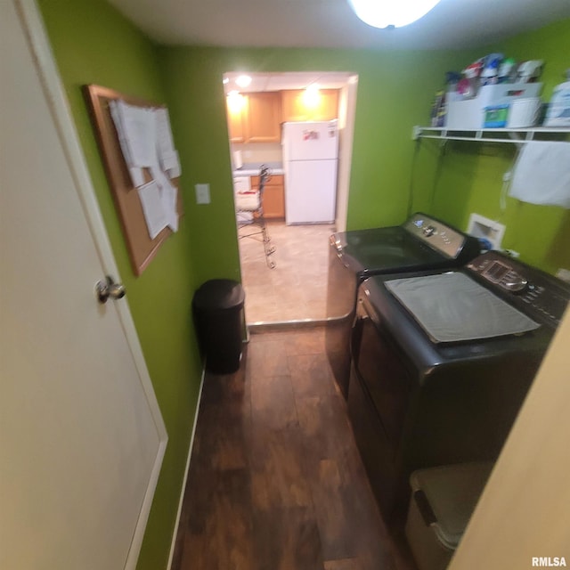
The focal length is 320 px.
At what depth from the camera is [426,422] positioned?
1054 millimetres

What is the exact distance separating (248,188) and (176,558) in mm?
4730

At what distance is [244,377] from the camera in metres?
2.22

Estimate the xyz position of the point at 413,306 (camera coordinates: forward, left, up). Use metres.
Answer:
(1.19, -0.49, -0.08)

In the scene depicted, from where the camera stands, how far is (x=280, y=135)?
5281mm

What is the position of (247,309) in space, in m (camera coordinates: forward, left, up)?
(2.95, 0.35, -0.23)

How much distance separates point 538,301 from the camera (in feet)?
3.91

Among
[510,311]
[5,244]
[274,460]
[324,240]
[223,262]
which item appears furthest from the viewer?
[324,240]

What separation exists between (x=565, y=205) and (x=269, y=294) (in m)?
2.39

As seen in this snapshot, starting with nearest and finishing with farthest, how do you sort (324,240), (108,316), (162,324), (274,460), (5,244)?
(5,244) → (108,316) → (162,324) → (274,460) → (324,240)

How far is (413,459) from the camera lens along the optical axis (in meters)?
1.16

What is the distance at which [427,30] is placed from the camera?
4.89 ft

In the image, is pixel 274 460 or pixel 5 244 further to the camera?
pixel 274 460

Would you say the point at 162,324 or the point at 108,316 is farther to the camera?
the point at 162,324

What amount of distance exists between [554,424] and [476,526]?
0.38 m

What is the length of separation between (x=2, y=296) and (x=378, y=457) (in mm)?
1397

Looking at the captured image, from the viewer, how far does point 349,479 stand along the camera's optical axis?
158cm

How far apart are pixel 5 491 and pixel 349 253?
5.20ft

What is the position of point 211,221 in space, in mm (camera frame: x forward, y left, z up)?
(2135, 497, 431)

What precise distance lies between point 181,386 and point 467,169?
2.09 metres

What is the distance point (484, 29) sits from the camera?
151 centimetres

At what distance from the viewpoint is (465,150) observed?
194 cm

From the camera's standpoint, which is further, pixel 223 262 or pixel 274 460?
pixel 223 262
